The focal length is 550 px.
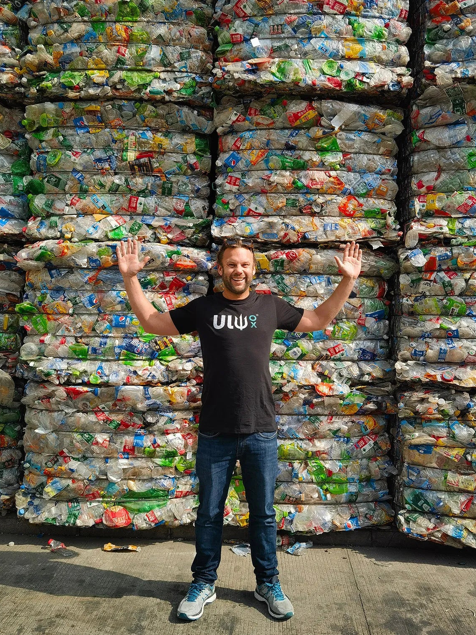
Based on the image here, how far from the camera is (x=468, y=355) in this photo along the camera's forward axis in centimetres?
324

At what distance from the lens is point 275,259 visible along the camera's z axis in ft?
11.0

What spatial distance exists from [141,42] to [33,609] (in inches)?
126

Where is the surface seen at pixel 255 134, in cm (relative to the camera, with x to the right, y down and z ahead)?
(11, -113, 335)

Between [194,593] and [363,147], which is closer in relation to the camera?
[194,593]

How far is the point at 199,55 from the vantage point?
334 centimetres

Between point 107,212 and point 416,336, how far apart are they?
6.72 feet

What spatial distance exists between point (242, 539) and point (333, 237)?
1996mm

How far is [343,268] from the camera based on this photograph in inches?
111

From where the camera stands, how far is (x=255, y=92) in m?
3.31

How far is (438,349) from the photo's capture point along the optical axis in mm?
3269

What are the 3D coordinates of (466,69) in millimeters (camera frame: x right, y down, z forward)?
(1316, -1426, 3146)

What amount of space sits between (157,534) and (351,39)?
10.7 ft

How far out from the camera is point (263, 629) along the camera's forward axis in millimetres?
2598

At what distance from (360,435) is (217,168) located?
6.34ft

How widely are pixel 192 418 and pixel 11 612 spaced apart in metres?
1.39

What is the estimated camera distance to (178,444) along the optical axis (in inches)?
133

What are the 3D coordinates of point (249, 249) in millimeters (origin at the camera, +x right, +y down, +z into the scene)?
(58, -347, 2766)

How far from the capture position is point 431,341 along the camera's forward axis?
10.8 feet

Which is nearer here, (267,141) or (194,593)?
(194,593)
